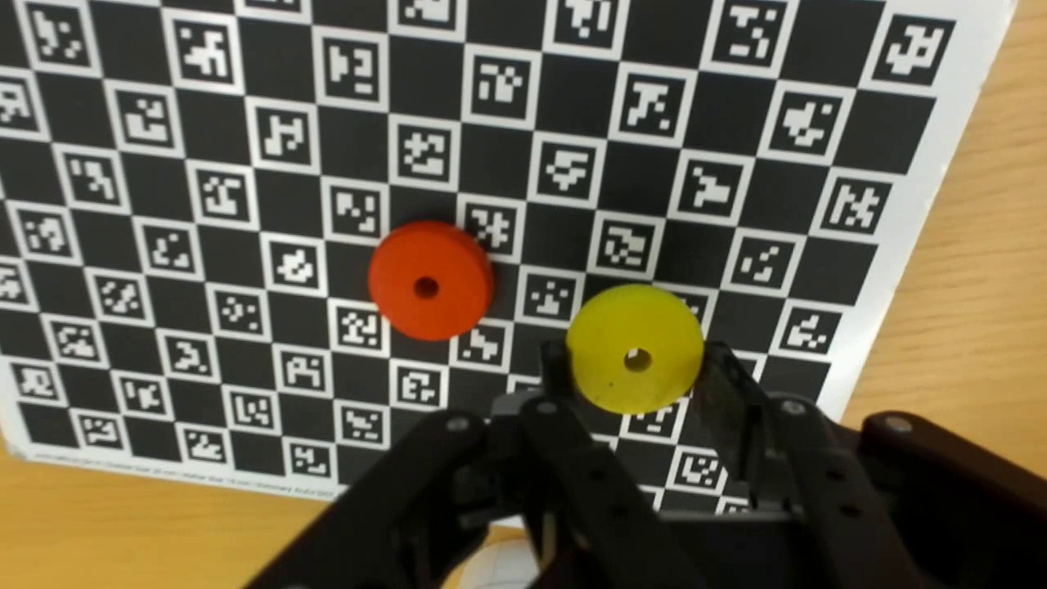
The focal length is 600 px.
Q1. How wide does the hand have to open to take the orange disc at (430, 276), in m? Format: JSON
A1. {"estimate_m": 0.036}

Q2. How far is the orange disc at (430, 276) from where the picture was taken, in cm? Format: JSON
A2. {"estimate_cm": 17.4}

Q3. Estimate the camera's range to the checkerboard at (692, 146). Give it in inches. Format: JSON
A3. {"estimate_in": 6.3}

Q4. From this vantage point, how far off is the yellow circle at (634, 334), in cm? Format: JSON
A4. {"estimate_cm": 15.6}

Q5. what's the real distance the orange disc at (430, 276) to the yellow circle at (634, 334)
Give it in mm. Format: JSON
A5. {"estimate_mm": 61}

